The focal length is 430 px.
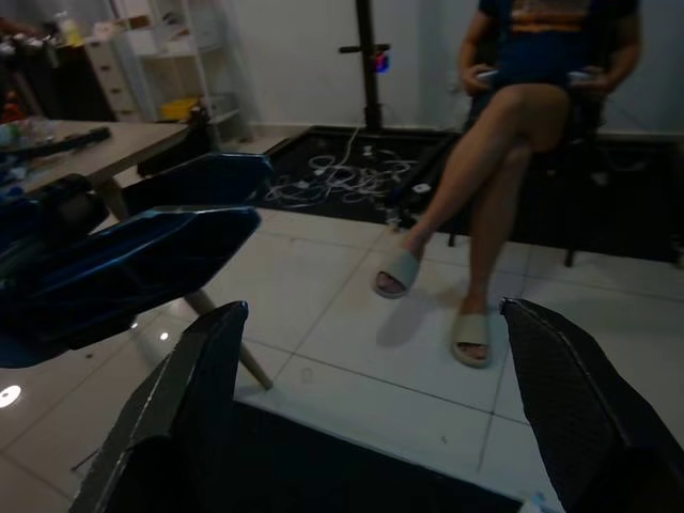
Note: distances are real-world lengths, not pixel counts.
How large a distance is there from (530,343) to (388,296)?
0.995m

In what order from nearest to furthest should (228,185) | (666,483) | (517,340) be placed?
(666,483), (517,340), (228,185)

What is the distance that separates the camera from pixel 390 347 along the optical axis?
1177 mm

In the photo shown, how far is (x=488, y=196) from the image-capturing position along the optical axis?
1.108m

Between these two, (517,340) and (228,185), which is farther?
(228,185)

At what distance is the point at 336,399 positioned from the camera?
1067mm

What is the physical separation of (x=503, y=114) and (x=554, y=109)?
166 mm

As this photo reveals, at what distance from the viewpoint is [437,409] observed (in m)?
1.004

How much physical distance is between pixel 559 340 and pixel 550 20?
4.718 feet

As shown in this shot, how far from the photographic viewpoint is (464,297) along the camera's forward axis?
1.207 m

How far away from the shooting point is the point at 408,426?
0.976 m

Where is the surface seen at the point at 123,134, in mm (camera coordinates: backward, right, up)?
(-891, -447, 239)

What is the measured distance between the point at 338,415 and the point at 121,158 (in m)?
0.721

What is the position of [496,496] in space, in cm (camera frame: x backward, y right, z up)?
(-83.9, 30.1, -47.6)

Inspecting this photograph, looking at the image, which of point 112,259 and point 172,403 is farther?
point 112,259

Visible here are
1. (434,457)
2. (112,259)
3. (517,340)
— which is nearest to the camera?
(517,340)

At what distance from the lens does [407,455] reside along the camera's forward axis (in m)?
0.927

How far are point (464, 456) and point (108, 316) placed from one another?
0.924 metres

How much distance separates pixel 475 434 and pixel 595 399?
0.983m

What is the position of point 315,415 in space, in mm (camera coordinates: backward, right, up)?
(-1038, -60, -393)

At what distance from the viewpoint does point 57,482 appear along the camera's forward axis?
101.6cm

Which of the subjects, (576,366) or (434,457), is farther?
(434,457)

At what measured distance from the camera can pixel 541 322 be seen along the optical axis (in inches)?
3.58
